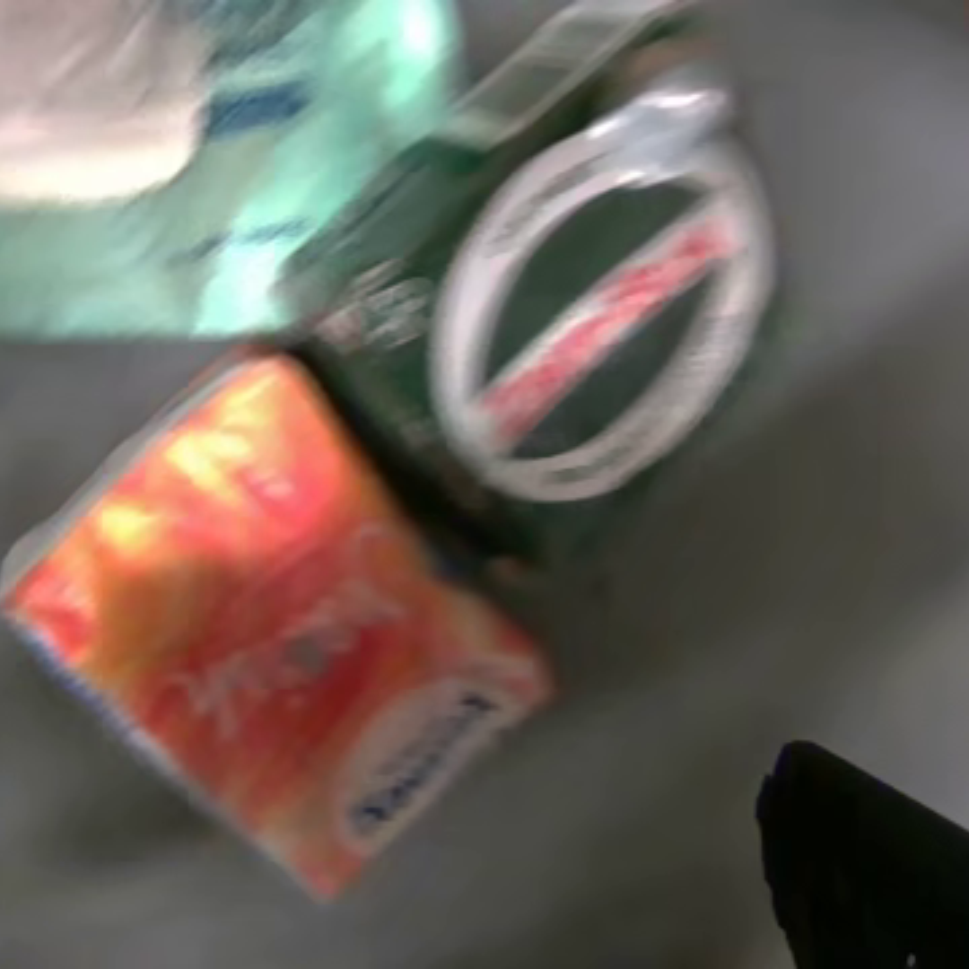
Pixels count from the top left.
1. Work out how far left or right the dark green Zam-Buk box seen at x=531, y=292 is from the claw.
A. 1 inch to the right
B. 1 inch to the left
A
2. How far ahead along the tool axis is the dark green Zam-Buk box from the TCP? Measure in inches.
2 inches
